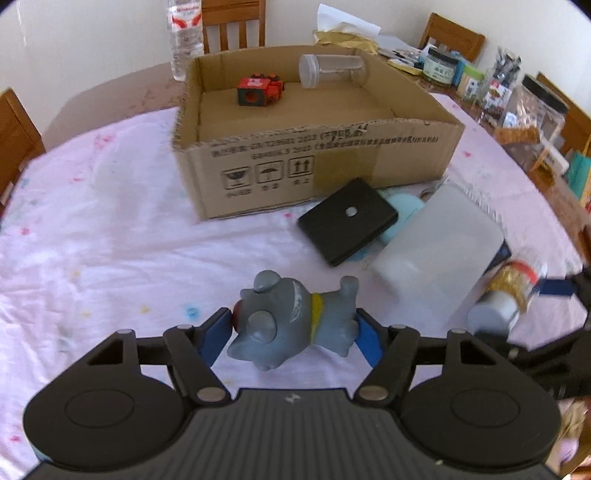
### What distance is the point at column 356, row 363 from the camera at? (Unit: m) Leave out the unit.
0.16

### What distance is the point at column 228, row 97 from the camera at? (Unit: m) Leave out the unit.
0.33

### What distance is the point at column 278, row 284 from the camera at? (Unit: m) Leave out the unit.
0.13

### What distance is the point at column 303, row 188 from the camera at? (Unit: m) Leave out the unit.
0.22

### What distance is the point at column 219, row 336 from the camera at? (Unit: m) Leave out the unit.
0.12

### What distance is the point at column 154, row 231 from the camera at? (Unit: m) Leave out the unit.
0.21

